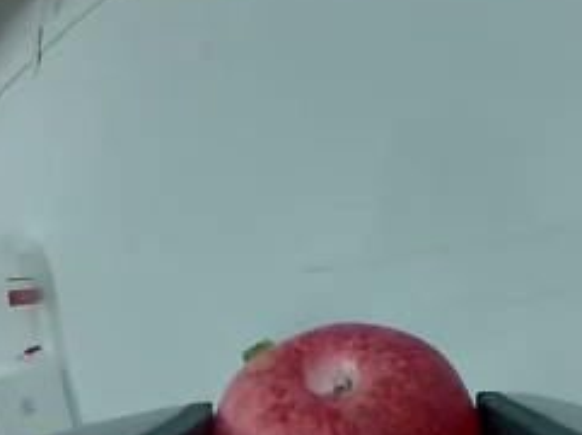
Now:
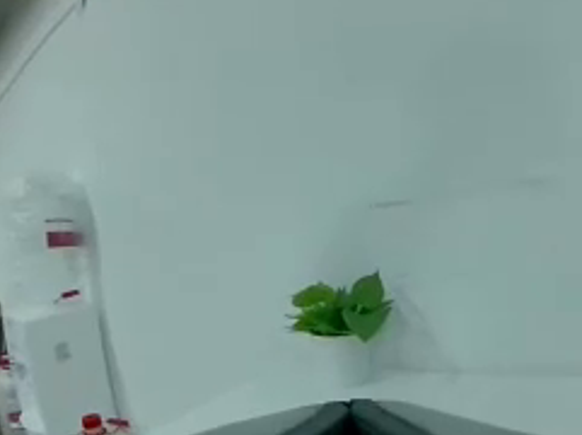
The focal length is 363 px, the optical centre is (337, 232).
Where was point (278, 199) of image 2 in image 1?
[226, 266]
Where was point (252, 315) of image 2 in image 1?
[206, 369]
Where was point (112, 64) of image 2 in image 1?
[69, 125]
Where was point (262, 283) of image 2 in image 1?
[218, 340]
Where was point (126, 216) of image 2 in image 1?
[86, 274]
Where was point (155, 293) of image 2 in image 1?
[116, 348]
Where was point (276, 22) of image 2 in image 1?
[221, 102]
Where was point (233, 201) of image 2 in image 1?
[185, 266]
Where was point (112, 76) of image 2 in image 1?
[69, 137]
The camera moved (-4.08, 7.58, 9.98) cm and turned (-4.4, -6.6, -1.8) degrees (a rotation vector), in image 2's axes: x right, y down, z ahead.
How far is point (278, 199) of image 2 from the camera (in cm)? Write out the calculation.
Match in image 1: (226, 266)
Lens distortion: small
With the camera's turn undone = (226, 266) rotated by (4.4, 6.6, 1.8) degrees = (270, 235)
Disparity in y = 235 − 199 = 36 px
Pixels from centre = 235 − 232 = 3 px
Depth = (focal length × move down − pixels from centre × move ahead) ÷ disparity = (363 × 7.58 − 3 × 9.98) ÷ 36 = (2751.54 − 29.94) ÷ 36 = 2721.6 ÷ 36 = 75.6 cm
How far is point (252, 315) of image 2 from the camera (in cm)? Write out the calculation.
Match in image 1: (206, 369)
Lens distortion: too large to triangulate
Depth by eye ≈ 78.8 cm
